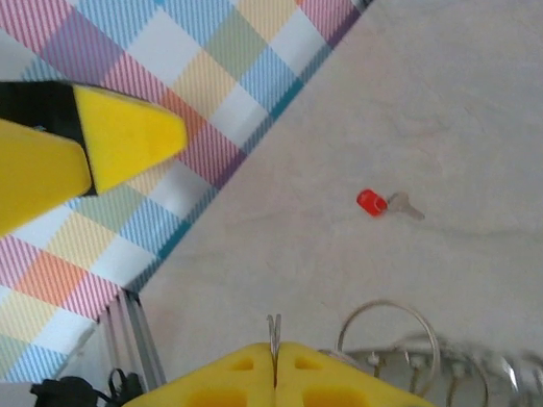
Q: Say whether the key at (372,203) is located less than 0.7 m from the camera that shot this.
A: yes
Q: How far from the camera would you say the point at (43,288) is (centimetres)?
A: 71.2 cm or so.
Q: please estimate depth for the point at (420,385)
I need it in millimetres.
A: It's about 327 mm away.
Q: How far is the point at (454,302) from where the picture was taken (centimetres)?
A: 34.6 cm or so.
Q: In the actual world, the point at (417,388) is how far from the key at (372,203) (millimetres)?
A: approx 200 mm
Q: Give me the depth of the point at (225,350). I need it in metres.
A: It's roughly 0.499 m from the lens.
